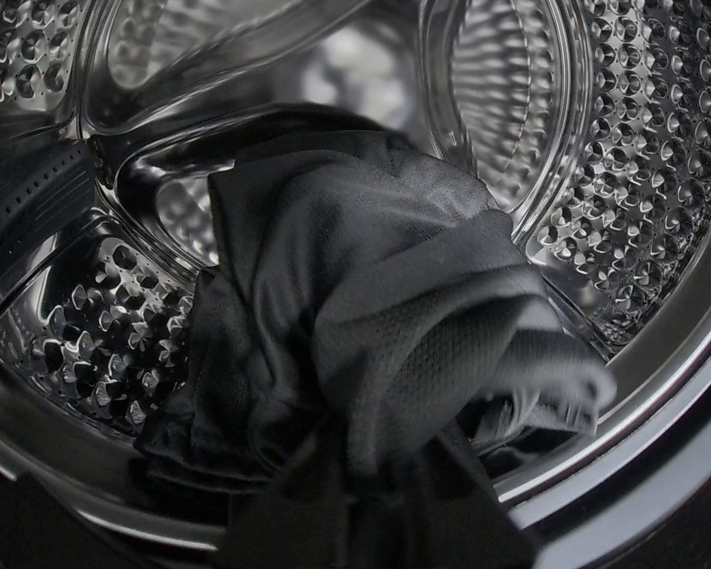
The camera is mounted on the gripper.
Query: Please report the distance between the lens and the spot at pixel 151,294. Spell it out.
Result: one hundred ninety-four millimetres
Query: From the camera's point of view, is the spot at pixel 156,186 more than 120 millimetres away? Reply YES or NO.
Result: YES
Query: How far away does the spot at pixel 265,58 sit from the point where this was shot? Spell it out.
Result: one hundred twenty-nine millimetres
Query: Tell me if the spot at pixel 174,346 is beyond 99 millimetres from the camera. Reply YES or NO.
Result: YES
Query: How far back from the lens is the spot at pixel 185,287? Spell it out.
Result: two hundred twenty-seven millimetres
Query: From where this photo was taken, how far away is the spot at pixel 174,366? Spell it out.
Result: one hundred seventy-seven millimetres
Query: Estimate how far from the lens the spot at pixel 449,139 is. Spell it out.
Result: one hundred eighty-eight millimetres
